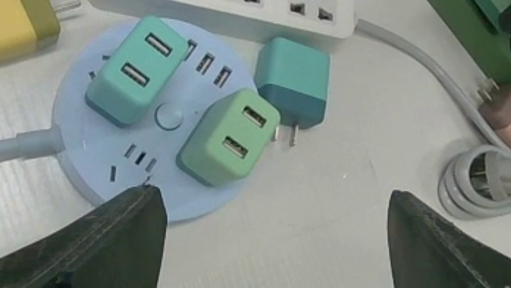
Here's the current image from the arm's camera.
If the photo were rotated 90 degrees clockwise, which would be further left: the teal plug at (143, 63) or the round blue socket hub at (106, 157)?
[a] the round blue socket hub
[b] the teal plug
[a] the round blue socket hub

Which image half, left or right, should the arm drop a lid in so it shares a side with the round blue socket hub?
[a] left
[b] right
[a] left

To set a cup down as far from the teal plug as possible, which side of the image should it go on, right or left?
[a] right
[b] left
[a] right

